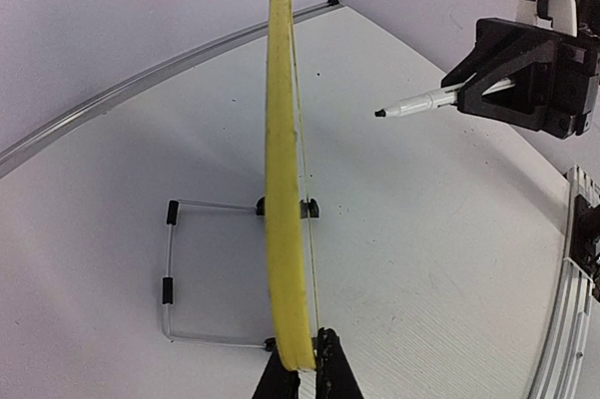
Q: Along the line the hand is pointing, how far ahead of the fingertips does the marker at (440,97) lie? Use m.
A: 0.113 m
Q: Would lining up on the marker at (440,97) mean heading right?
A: yep
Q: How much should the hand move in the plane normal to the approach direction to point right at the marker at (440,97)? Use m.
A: right 0.071 m, up 0.047 m
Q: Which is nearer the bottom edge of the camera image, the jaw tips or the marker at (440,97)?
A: the jaw tips
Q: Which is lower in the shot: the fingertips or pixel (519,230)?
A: the fingertips
